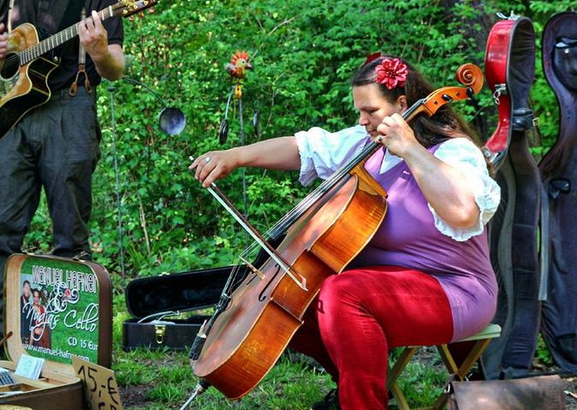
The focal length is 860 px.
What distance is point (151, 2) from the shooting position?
11.4 feet

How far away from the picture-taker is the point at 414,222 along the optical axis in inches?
110

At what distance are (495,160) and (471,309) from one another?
0.94 m

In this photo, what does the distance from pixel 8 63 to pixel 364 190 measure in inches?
73.7

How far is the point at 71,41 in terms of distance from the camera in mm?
3674

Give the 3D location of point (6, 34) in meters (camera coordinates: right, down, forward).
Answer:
(-1.23, -0.74, 3.70)

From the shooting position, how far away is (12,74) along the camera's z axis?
3684 mm

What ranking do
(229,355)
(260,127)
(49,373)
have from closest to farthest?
1. (229,355)
2. (49,373)
3. (260,127)

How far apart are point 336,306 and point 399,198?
453mm

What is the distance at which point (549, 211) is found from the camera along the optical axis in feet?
12.6

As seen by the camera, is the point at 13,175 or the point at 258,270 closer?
the point at 258,270

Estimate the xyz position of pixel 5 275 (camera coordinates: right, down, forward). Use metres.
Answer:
(-1.19, 0.30, 3.60)

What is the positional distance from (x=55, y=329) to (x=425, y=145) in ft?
5.49

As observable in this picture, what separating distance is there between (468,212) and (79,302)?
160 cm

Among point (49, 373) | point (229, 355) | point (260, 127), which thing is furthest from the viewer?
point (260, 127)

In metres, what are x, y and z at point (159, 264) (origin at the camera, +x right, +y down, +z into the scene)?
(-0.86, 0.40, 5.69)

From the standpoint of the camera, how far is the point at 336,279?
8.69ft

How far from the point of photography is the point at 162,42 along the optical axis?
6.13m

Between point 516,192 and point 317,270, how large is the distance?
141 cm

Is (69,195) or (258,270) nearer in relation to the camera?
(258,270)

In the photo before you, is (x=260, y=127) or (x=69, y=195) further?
(x=260, y=127)

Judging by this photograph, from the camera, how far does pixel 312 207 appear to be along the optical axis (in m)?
2.90

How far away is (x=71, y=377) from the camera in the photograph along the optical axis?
3.30m
